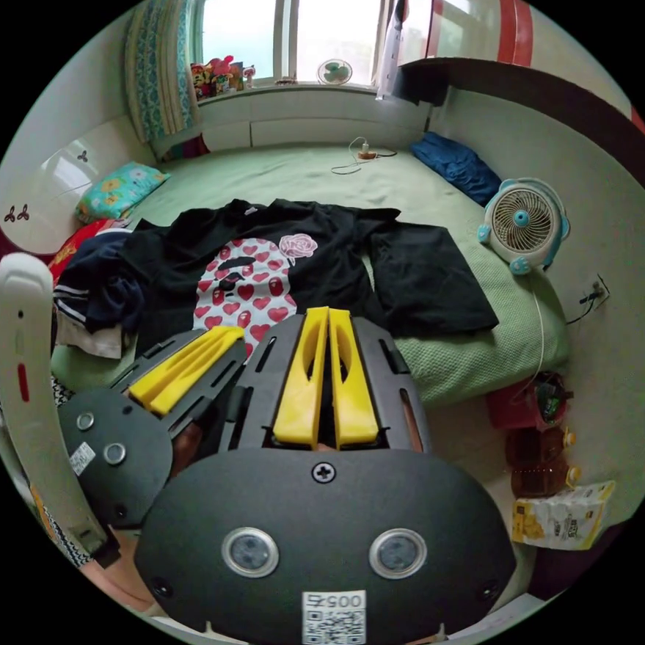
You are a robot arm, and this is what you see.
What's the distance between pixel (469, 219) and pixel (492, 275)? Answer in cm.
32.2 cm.

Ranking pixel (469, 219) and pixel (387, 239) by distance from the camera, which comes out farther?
Pixel (469, 219).

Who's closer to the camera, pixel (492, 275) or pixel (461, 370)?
Pixel (461, 370).

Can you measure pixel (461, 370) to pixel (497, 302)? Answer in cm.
24.4 cm.

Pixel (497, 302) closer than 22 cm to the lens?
No.

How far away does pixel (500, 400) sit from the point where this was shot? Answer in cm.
64.6 cm.

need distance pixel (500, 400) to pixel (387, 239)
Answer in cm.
84.5 cm.

